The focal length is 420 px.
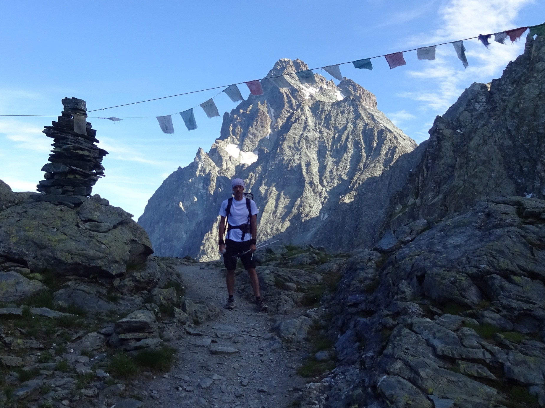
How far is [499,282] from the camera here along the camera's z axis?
277 inches

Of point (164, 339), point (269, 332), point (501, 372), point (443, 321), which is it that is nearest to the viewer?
point (501, 372)

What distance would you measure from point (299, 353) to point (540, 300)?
13.9 feet

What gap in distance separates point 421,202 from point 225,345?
70.4 m

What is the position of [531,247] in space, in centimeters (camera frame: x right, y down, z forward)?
(468, 78, 770)

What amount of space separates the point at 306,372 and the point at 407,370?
2.13 metres

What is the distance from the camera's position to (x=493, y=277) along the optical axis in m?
7.15

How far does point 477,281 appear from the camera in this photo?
7.30m

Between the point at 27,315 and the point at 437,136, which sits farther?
the point at 437,136

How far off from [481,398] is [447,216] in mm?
6800

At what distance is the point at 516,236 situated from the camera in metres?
7.95

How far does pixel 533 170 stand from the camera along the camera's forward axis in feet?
203

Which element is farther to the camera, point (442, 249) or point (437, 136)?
point (437, 136)

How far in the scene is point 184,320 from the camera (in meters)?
9.17

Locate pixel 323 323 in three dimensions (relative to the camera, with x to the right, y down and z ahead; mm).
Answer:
(1162, 2753, 9730)

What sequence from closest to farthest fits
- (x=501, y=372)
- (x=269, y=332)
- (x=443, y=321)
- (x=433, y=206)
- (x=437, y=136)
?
(x=501, y=372) → (x=443, y=321) → (x=269, y=332) → (x=433, y=206) → (x=437, y=136)

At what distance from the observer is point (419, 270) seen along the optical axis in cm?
827

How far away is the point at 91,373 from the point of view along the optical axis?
601 centimetres

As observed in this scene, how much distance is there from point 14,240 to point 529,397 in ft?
33.6

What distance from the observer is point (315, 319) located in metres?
9.92

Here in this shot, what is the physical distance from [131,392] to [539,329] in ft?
19.4

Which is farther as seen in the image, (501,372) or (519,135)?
(519,135)

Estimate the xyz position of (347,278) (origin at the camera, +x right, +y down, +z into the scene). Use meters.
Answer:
(1.98, 1.98, 11.20)
